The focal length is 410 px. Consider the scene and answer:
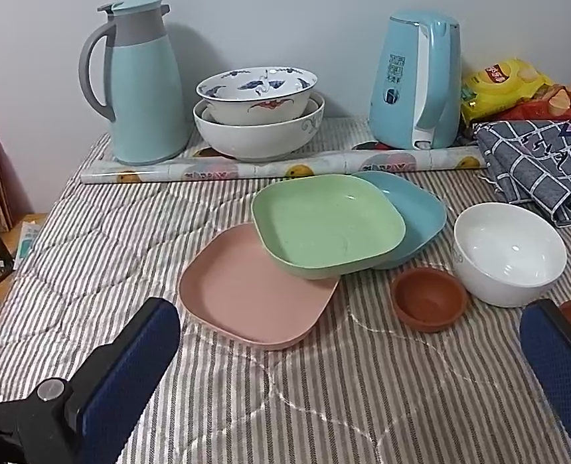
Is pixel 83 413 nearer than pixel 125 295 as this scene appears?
Yes

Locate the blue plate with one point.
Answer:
(411, 215)

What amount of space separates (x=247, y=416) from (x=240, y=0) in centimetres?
58.8

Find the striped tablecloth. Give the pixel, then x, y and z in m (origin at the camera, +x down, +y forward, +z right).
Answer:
(291, 454), at (0.171, 0.281, -0.002)

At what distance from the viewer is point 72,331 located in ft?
1.22

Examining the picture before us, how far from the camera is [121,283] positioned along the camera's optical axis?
1.395 ft

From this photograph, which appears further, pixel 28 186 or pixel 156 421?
pixel 28 186

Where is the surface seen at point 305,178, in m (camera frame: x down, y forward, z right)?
(-0.059, 0.453, 0.022)

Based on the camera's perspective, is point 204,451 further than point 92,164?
No

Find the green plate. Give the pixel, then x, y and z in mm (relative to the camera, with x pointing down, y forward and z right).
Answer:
(325, 224), at (-8, 430, 42)

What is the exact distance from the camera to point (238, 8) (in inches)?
23.23

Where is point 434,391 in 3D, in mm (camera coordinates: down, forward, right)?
(137, 309, 119)

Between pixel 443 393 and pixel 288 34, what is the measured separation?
1.886 feet

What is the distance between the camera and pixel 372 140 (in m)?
0.64

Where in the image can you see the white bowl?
[508,251]

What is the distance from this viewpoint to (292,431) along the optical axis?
11.64 inches

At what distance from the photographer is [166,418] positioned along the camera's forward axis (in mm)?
305

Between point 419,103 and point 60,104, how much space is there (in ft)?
2.13

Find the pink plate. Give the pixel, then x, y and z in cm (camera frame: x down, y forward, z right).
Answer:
(251, 294), at (6.2, 40.3, -3.4)

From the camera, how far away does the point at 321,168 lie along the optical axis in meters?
0.55

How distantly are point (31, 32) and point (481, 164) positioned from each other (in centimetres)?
81.4

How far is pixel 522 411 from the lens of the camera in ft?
0.92
